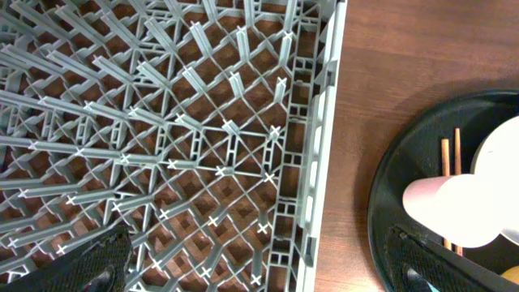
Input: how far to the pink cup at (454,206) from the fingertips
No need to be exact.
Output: 28 centimeters
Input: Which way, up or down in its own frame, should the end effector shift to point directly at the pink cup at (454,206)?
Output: down
